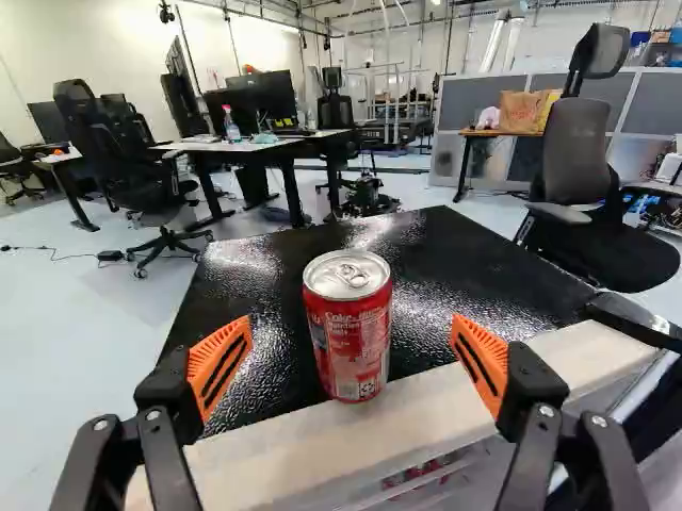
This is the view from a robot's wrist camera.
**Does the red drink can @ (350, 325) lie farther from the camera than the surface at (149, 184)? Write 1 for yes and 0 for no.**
0

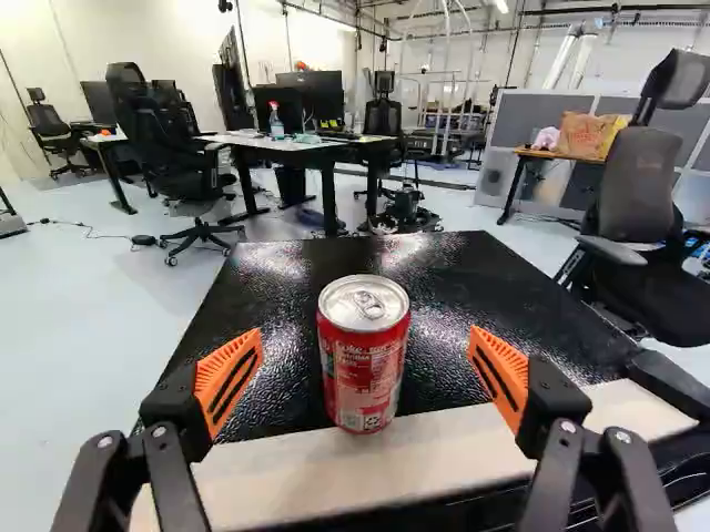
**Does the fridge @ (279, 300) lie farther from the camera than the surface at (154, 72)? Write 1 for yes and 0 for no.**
0

